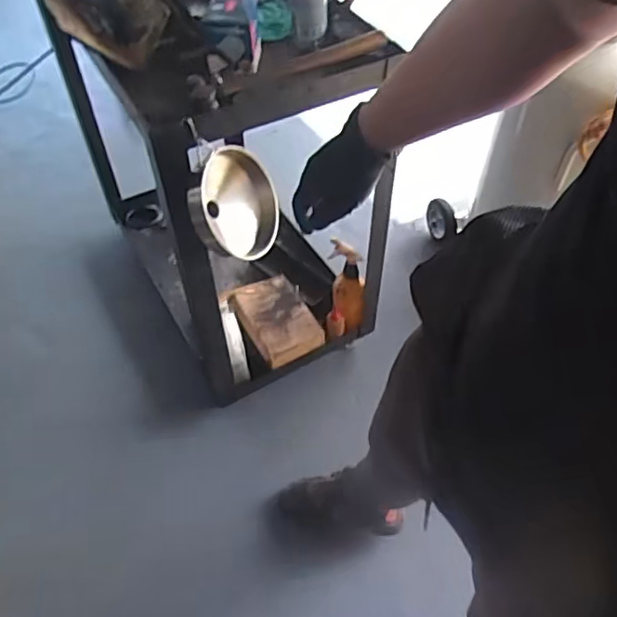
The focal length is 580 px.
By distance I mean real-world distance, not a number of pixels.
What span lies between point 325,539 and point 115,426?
24.29 inches

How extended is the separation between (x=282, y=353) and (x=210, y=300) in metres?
0.319

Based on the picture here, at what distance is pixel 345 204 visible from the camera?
62.0 cm

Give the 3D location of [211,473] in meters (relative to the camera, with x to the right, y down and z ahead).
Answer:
(-0.248, 0.426, 1.515)

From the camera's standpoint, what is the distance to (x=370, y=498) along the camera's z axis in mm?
1188

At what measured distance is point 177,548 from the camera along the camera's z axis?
1.349 metres

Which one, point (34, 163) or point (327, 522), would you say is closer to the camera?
point (327, 522)

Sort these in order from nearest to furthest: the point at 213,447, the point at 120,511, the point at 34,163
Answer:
the point at 120,511, the point at 213,447, the point at 34,163

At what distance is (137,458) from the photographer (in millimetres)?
1485

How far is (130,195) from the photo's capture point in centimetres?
181.6

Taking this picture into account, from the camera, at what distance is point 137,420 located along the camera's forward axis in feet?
5.018

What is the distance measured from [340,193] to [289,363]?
86.6cm

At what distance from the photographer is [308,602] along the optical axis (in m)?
1.233

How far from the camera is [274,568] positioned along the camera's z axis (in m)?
1.260

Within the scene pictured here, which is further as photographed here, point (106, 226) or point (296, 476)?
point (106, 226)

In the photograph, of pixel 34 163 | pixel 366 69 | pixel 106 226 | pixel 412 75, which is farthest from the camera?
pixel 34 163

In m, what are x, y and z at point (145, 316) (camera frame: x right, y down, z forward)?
(-0.445, 0.021, 1.619)

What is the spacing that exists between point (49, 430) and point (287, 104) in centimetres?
102.4

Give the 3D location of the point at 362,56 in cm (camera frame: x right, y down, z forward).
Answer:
(9.1, -41.5, 94.2)

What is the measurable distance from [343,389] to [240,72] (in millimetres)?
918

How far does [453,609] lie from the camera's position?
1.160m

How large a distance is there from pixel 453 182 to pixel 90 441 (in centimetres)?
131.4
